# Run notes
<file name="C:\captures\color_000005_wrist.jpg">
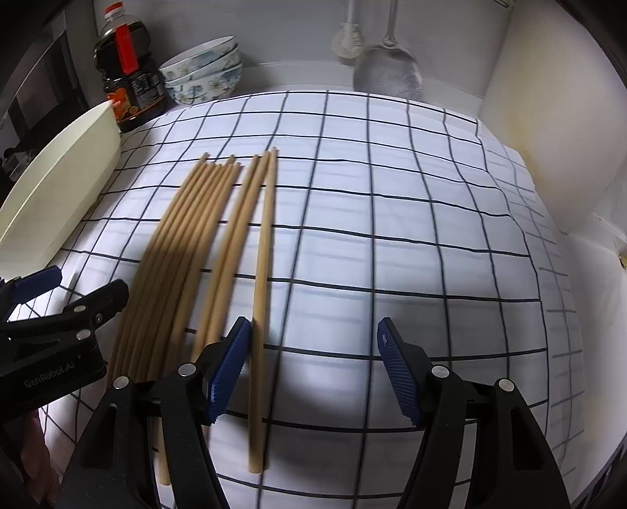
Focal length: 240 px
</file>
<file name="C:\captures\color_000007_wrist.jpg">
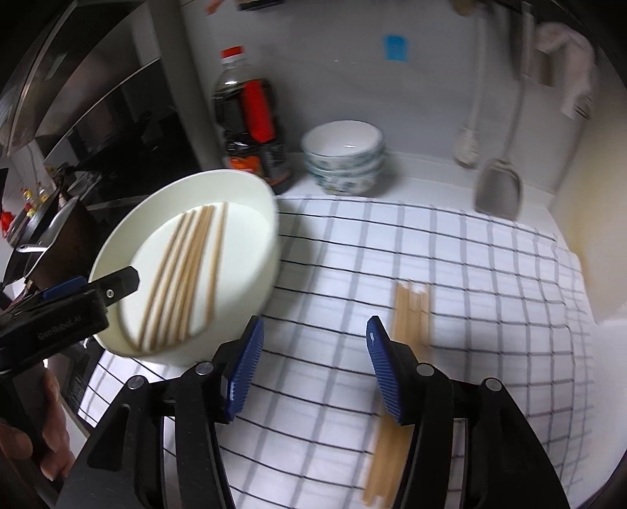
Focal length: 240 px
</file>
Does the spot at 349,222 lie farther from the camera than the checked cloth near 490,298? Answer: yes
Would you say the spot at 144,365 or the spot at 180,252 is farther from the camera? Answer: spot at 180,252
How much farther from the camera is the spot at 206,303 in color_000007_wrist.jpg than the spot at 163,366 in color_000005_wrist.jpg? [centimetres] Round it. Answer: 15
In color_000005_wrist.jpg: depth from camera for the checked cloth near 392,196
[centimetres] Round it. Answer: 17
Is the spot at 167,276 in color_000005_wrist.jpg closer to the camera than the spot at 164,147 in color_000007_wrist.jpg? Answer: yes
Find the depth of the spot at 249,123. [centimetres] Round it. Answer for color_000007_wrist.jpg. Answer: 31
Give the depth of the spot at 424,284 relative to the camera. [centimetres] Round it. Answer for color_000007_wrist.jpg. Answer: 27
